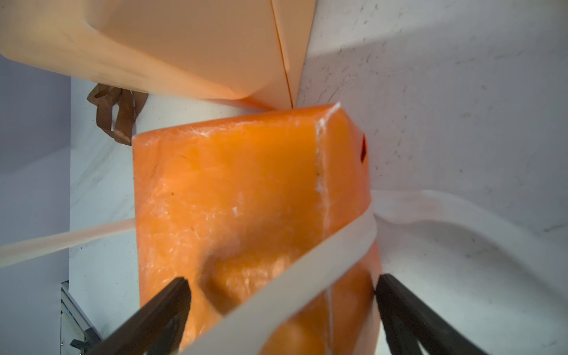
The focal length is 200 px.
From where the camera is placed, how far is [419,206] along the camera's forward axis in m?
0.121

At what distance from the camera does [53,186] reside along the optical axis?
49.4 centimetres

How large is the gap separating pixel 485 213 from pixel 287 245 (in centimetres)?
11.0

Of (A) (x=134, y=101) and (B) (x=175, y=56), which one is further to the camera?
(A) (x=134, y=101)

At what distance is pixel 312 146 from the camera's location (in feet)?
0.249

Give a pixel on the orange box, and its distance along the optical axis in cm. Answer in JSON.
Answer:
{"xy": [230, 190], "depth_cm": 9.3}

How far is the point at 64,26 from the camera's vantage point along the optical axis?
0.065 meters

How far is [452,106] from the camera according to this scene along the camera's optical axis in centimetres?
11.3

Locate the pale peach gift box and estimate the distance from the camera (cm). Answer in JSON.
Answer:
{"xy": [184, 46], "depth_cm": 7.5}

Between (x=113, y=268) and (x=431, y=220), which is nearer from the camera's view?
(x=431, y=220)

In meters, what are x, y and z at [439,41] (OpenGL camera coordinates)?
(0.093, 0.072, -0.116)

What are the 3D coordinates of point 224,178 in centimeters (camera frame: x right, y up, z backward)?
(-2.6, -0.2, -9.4)

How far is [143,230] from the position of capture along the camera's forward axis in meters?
0.124

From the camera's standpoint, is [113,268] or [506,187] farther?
[113,268]

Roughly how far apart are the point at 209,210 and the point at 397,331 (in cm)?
9.5

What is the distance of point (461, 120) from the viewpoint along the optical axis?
11.1 centimetres

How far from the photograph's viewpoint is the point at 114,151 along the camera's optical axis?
0.351m

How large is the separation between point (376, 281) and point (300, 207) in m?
0.066

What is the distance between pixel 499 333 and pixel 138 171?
220 mm
